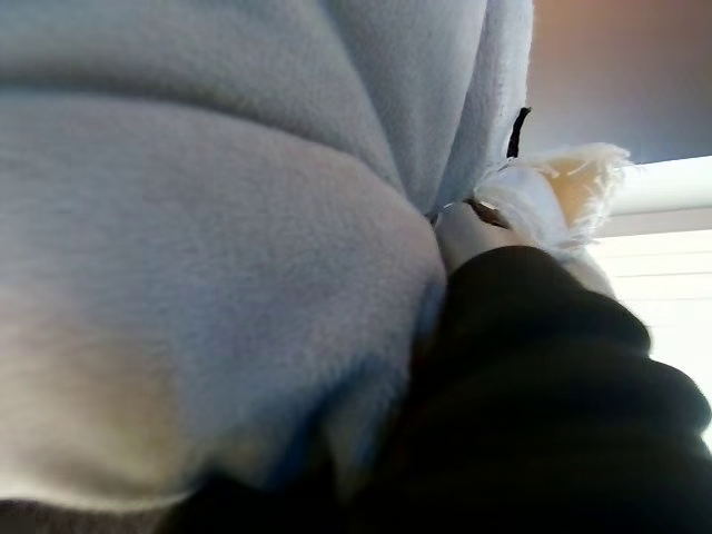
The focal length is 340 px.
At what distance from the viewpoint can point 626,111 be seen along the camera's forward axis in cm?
55.0

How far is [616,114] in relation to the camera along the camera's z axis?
1.819 ft

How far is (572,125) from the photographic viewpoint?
58.8 cm

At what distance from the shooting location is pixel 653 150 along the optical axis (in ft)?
1.868

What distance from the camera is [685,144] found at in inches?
21.93

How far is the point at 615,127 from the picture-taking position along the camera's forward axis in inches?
22.41

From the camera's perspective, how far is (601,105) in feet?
1.817

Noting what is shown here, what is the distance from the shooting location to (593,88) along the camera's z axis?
0.549 meters
